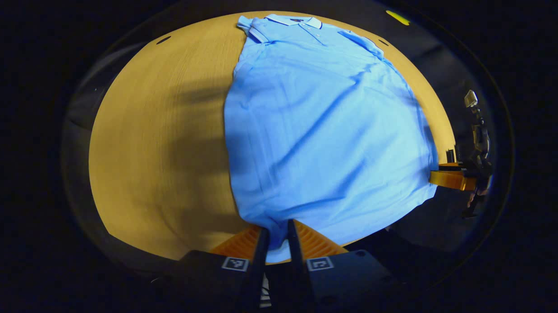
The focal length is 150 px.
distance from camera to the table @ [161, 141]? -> Its depth is about 12.6 cm.
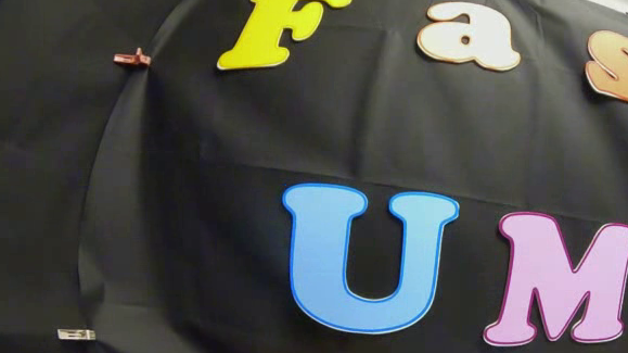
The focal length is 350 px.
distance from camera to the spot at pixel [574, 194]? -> Its depth is about 57.8 cm.
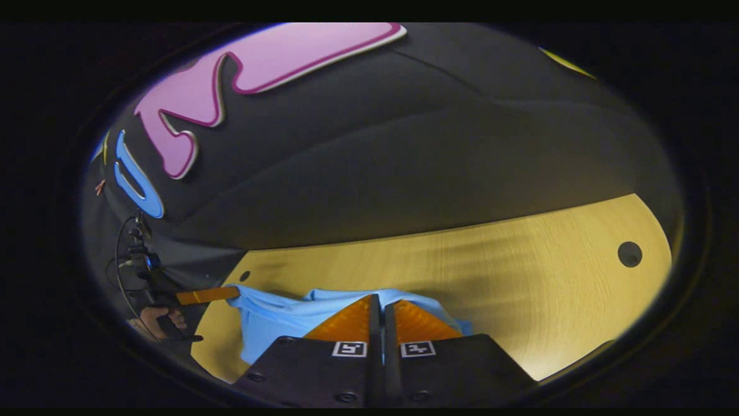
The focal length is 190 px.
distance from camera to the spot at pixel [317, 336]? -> Its depth is about 7.4 cm.
